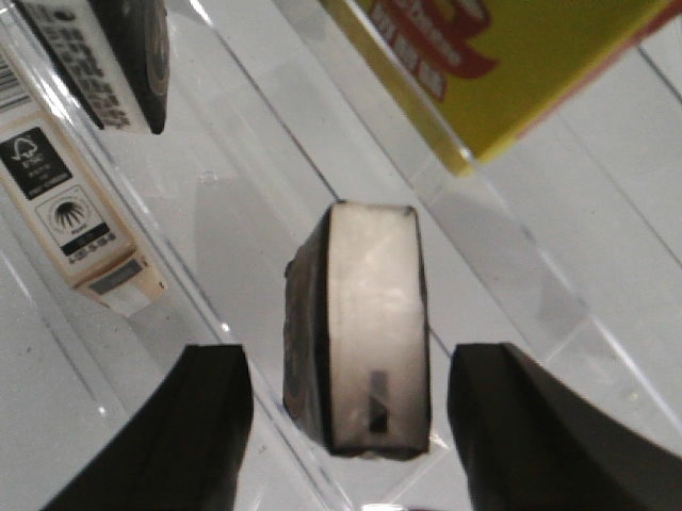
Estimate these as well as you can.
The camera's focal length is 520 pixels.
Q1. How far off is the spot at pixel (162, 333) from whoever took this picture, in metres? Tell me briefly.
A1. 0.248 m.

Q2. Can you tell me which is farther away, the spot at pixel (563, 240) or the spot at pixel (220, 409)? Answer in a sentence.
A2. It's the spot at pixel (563, 240).

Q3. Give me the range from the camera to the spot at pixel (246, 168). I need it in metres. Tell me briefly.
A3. Close to 0.276 m.

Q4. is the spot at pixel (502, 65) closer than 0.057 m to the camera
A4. No.

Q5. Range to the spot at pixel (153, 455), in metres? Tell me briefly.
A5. About 0.081 m.

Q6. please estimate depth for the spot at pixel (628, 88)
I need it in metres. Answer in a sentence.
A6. It's about 0.345 m away.

